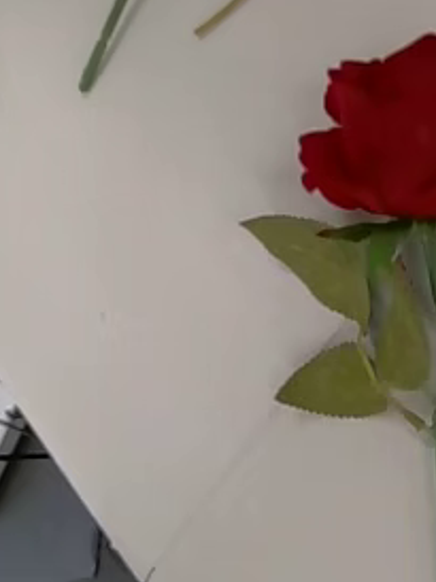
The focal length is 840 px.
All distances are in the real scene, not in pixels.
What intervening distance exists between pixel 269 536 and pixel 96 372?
0.421 feet

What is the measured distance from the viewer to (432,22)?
337 mm

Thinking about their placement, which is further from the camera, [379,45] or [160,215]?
[160,215]

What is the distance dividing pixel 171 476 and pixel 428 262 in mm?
174

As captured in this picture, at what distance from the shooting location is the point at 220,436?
0.402 meters

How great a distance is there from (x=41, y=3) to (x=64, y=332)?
0.190 metres

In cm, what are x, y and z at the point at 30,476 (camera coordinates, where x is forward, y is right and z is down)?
(156.2, -34.5, 34.1)

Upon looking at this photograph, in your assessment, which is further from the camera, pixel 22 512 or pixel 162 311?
pixel 22 512

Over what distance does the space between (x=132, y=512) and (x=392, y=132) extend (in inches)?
9.85

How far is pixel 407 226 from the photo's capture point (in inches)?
12.07

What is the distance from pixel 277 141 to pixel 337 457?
0.144m

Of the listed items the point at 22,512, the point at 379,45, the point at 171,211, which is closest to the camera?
the point at 379,45

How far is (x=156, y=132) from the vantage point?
1.391ft

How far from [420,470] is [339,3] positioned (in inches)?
7.99

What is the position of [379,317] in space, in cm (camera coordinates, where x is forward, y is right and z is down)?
(33.4, 6.4, 1.0)

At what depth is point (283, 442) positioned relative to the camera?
1.251ft

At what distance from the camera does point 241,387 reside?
15.54 inches

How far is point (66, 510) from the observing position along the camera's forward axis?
1.512 meters

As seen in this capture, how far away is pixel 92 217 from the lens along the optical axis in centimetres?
45.1

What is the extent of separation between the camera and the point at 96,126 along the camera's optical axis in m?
0.450

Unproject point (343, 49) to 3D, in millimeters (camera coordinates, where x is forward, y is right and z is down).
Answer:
(361, 55, -106)

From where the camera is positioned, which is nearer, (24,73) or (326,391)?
(326,391)

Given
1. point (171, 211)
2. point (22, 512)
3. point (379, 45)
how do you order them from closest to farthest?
point (379, 45) < point (171, 211) < point (22, 512)
